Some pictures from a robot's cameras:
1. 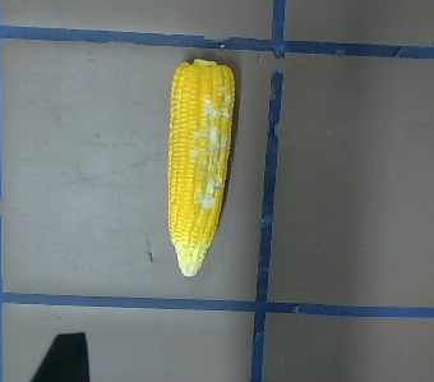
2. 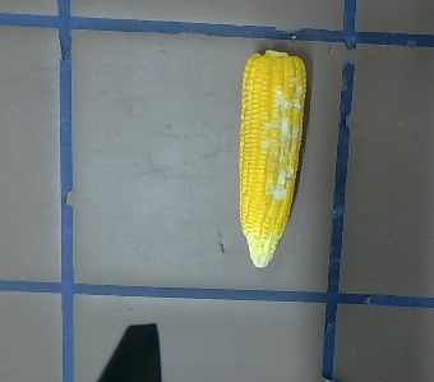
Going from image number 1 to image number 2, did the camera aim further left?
yes
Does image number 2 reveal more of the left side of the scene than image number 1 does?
yes
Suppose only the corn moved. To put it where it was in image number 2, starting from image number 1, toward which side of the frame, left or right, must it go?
right
